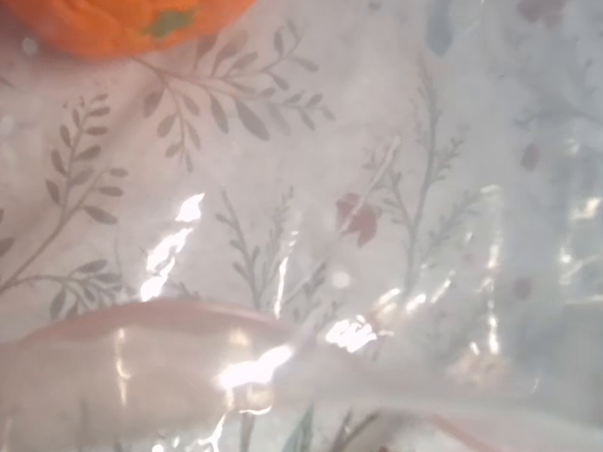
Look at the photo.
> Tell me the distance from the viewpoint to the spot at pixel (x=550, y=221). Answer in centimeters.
Approximately 16.2 cm.
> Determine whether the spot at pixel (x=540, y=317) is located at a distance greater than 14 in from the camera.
No.
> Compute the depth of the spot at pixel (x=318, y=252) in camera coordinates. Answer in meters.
Approximately 0.126 m.
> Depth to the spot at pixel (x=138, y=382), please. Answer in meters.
Approximately 0.098 m.
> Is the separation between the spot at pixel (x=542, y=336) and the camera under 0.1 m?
No.
